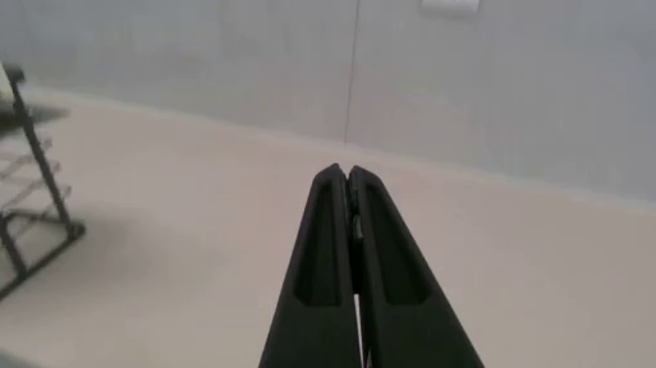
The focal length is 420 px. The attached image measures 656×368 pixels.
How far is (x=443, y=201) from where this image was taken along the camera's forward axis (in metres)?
0.577

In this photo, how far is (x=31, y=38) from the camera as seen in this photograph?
0.878m

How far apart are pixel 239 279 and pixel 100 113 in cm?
53.8

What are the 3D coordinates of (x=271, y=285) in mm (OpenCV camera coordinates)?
(-62, 111, 451)

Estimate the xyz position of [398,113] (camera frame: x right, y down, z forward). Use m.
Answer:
(0.117, -0.118, 0.702)

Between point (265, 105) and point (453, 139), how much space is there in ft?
1.128

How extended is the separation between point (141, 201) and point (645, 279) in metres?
0.632

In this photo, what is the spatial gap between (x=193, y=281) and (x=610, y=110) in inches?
24.12

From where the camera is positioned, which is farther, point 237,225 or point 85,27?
point 85,27

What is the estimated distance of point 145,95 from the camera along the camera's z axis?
0.856 metres

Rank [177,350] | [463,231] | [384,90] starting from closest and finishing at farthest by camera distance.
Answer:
1. [177,350]
2. [463,231]
3. [384,90]

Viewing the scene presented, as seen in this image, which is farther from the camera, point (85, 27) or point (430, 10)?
point (85, 27)

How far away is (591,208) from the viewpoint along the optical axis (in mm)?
575

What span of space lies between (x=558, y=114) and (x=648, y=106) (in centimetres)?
11.2

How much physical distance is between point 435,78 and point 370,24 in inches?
5.17

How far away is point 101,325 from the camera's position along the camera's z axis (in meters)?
0.412

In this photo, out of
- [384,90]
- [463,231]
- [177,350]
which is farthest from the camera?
[384,90]

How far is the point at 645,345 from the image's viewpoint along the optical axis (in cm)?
40.5

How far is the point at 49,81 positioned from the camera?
3.039 feet

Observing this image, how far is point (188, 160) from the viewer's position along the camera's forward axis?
657 mm

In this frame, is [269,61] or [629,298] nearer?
[629,298]

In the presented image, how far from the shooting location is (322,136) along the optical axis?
0.740m

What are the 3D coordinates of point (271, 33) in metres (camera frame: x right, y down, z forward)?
(-0.096, -0.253, 0.702)
